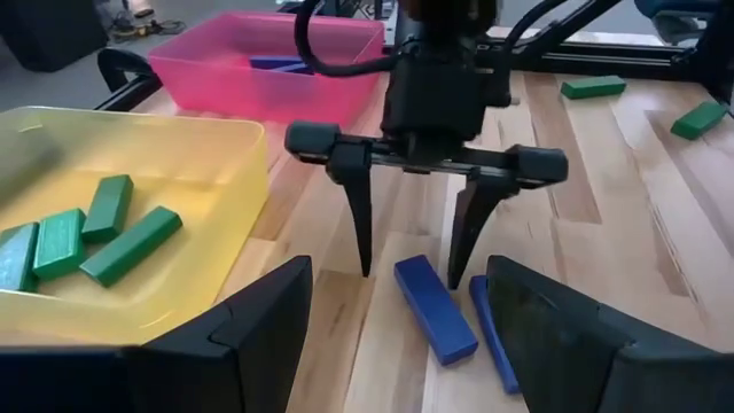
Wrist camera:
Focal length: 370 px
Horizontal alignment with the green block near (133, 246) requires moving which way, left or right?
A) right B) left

B) left

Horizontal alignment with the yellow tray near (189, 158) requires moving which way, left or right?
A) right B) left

B) left

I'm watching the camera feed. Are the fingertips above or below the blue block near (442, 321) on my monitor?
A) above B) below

A) above

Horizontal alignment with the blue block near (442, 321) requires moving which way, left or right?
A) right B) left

A) right

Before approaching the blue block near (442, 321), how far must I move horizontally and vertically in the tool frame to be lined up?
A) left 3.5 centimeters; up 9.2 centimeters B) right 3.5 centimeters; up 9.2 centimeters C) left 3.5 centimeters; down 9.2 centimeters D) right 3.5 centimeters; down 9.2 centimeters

D) right 3.5 centimeters; down 9.2 centimeters

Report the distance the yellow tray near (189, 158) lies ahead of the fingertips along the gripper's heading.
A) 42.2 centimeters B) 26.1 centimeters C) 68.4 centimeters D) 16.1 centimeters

B) 26.1 centimeters

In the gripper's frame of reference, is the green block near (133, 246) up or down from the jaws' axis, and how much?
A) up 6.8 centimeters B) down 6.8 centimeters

B) down 6.8 centimeters

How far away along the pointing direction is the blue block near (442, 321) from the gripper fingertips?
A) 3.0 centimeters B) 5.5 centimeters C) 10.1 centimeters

C) 10.1 centimeters

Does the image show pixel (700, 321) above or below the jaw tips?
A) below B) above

A) below

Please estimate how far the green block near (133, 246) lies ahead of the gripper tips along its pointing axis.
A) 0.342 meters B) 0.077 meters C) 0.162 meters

C) 0.162 meters

